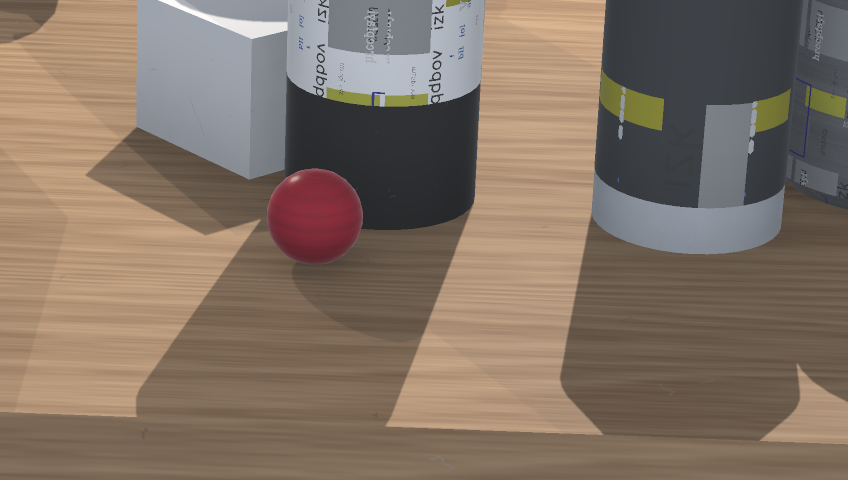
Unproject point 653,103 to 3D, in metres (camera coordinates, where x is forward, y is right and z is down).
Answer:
(0.821, 0.068, -0.040)

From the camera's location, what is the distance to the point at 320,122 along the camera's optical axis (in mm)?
836

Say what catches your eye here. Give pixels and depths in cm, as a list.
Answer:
- block (215,79): 87.8 cm

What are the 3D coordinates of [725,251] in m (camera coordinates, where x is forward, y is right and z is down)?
(0.837, 0.091, 0.003)

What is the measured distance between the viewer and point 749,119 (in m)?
0.822

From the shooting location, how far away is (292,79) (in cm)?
84.3

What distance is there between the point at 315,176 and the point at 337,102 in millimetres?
34

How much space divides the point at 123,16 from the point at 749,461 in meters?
0.385

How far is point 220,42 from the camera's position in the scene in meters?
0.871

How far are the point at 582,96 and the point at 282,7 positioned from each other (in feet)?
0.416

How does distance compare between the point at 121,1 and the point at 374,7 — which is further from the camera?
the point at 121,1

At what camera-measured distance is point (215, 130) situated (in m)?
0.884

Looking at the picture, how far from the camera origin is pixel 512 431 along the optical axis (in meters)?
0.720

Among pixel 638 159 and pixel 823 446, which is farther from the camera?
pixel 638 159

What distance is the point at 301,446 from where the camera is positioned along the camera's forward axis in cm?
72.0

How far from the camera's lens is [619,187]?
83.9 cm

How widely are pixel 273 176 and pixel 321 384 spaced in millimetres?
152

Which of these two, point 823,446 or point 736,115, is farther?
point 736,115
